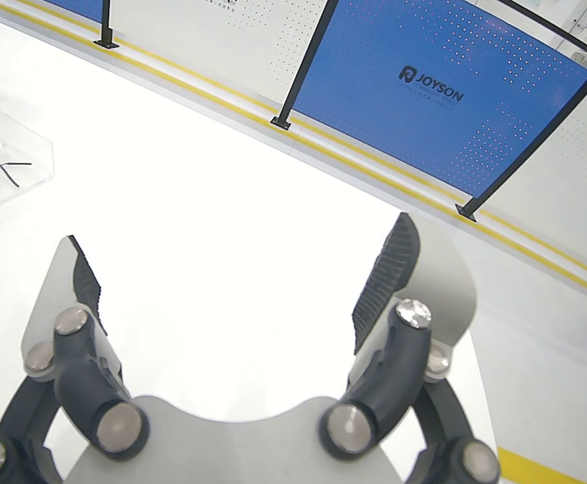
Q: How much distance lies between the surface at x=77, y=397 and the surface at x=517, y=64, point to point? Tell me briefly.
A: approx 6.9 feet
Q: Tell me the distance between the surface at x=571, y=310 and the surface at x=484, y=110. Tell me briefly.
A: I'd say 4.6 feet.
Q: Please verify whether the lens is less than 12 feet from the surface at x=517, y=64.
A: Yes
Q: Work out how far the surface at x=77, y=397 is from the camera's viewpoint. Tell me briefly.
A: I'd say 0.2 feet.
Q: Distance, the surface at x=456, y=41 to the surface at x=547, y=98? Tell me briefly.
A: Approximately 1.9 feet.
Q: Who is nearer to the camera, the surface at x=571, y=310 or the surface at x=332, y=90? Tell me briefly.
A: Looks like the surface at x=332, y=90.
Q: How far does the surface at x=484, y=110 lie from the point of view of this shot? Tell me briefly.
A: Close to 5.6 feet.
